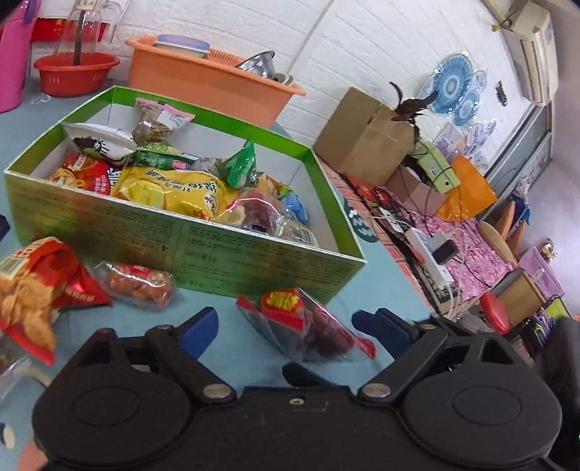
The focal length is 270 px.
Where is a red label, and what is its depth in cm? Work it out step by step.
Pixel: (289, 313)
Endpoints: (281, 290), (283, 324)
Span in pixels = √((283 - 281)² + (324 - 290)²) = 34 px
Physical span ≈ 2.2 cm
Distance = focal length · physical span / span in pixels = 270 · 2.2 / 34 = 17.5 cm
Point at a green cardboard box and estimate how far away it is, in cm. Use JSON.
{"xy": [189, 239], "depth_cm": 15.3}
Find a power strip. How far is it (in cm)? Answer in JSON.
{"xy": [431, 261], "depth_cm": 61.9}
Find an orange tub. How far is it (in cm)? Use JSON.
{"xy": [214, 80], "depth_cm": 31.8}
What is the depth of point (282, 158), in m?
0.343
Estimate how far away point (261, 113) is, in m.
0.411
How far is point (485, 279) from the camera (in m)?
0.915
